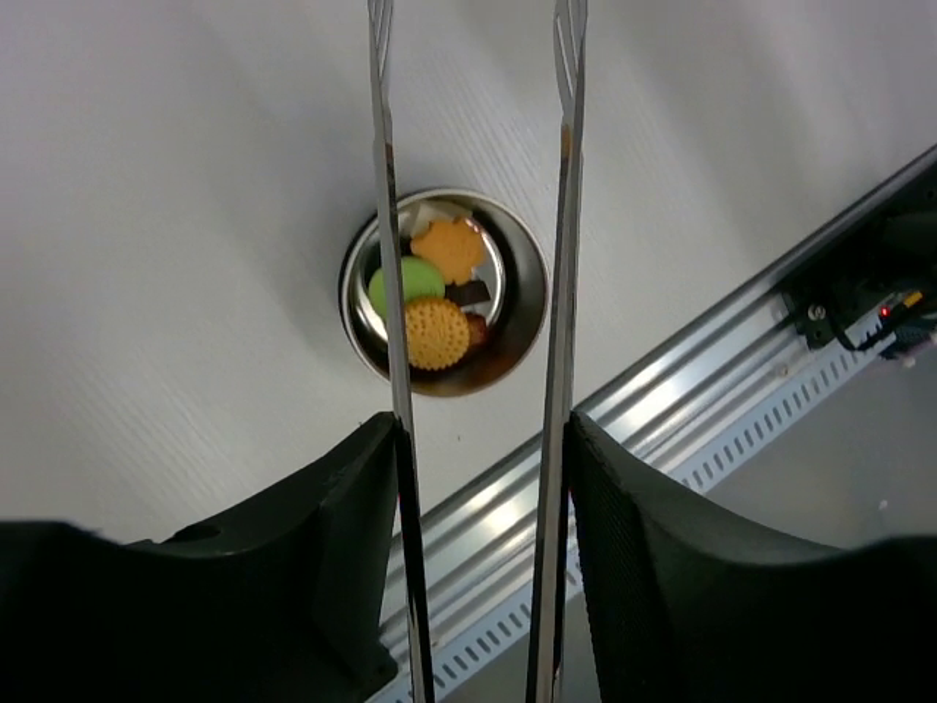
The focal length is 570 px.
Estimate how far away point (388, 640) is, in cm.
42.2
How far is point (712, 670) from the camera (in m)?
0.06
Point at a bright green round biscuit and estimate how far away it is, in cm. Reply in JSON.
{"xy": [420, 277], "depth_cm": 33.6}
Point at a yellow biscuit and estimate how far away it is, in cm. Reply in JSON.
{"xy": [437, 325], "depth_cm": 34.1}
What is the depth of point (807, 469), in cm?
50.0
